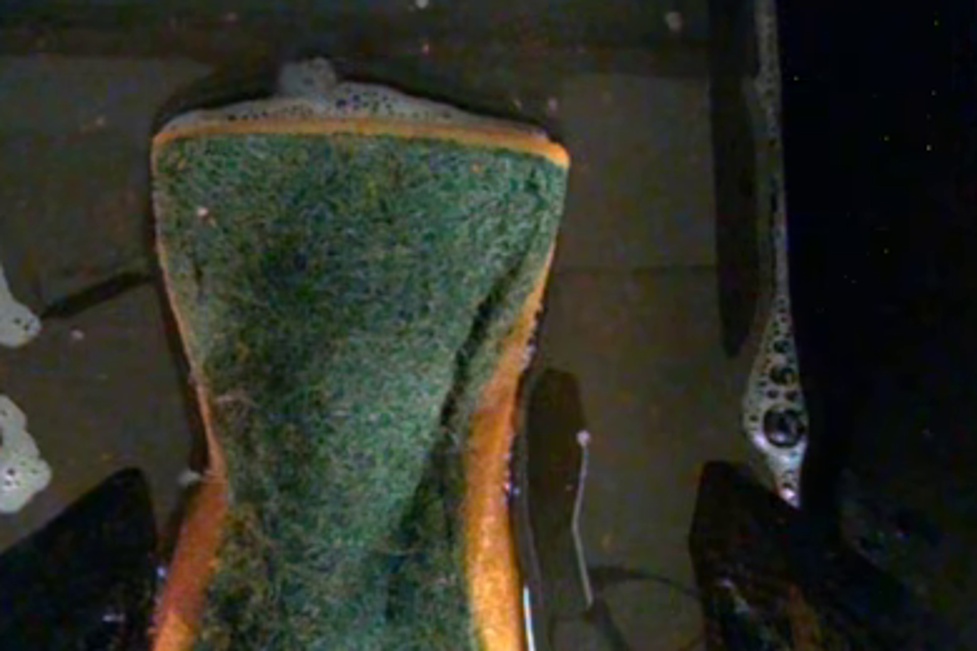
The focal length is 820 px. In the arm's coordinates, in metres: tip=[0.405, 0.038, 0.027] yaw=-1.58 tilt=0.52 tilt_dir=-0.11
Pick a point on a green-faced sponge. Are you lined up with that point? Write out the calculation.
Green-faced sponge: at (354, 349)
Spot straight below the gripper: (420, 499)
Offset right in the picture ≈ -0.008 m
Offset up in the picture ≈ 0.019 m
Picture right, in the arm's axes = (cos(yaw), sin(yaw)) = (cos(-1.58), sin(-1.58)) = (-0.009, -1.000)
Picture up, in the arm's axes = (-sin(yaw), cos(yaw)) = (1.000, -0.009)
Move = offset right × picture right + offset up × picture up = -0.008 × (-0.009, -1.000) + 0.019 × (1.000, -0.009) = (0.019, 0.008) m
New position = tip + move = (0.405, 0.038) + (0.019, 0.008) = (0.424, 0.046) m
Distance to move = √(0.019² + 0.008²) = 0.021 m
Lined up (within 0.02 m)? 0.021 ≥ 0.02, so no
